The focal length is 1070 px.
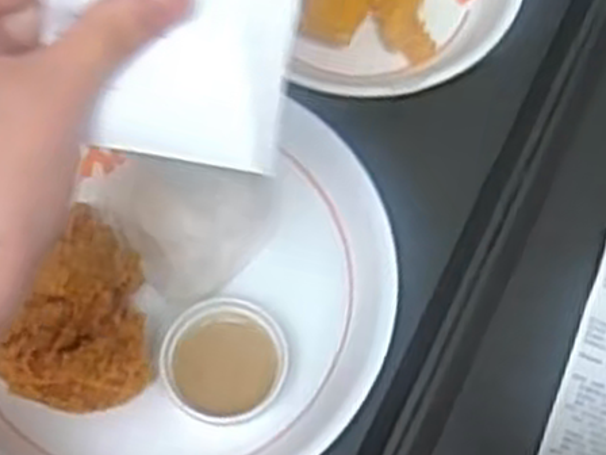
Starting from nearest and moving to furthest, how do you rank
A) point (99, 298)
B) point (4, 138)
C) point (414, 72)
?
point (4, 138), point (99, 298), point (414, 72)

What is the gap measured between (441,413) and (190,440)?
118 mm

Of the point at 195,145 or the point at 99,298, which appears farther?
the point at 99,298

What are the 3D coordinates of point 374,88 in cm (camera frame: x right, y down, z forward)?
(3.7, -7.2, 56.0)

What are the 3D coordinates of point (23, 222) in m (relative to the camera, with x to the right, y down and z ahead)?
(-0.078, -0.001, 0.294)

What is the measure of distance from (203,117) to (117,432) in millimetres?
229

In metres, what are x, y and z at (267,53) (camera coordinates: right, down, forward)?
(-0.011, -0.051, 0.312)

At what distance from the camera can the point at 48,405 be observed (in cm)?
48.7

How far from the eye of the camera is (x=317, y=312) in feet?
1.686

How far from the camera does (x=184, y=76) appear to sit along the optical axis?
1.046 feet

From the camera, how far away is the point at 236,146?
32.2 centimetres

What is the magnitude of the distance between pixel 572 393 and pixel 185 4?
0.294 meters

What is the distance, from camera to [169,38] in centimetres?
31.7

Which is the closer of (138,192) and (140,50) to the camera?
(140,50)

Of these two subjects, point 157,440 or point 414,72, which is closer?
point 157,440

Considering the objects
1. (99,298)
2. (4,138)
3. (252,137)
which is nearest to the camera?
(4,138)

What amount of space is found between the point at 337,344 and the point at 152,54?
23.0 cm

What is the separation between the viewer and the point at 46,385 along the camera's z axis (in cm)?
47.8

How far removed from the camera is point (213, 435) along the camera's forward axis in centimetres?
50.1

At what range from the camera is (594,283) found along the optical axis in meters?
0.529

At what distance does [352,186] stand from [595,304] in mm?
131

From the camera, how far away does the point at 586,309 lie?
52.6cm

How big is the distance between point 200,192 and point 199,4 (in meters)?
0.189
